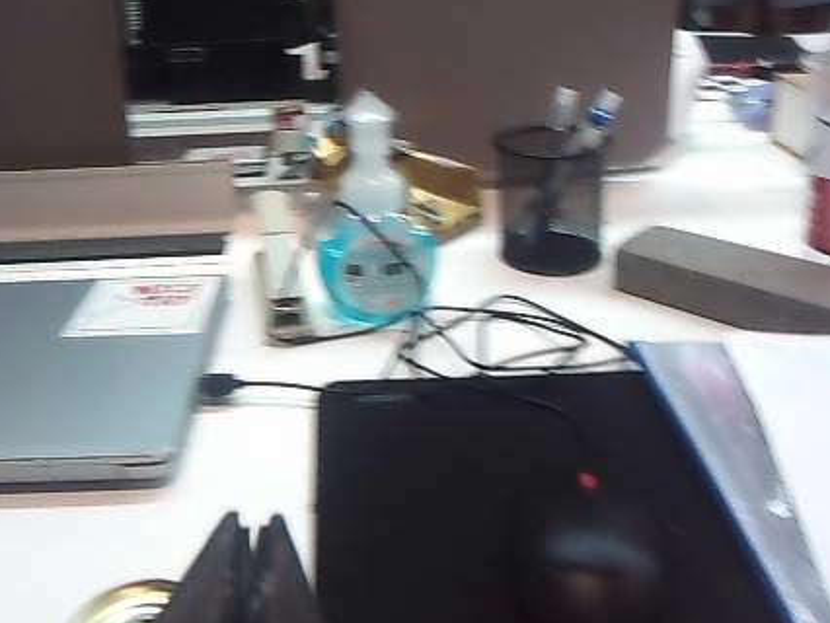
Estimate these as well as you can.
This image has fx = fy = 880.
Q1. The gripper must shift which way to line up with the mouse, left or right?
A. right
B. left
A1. A. right

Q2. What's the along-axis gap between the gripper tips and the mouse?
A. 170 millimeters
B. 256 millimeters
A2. A. 170 millimeters

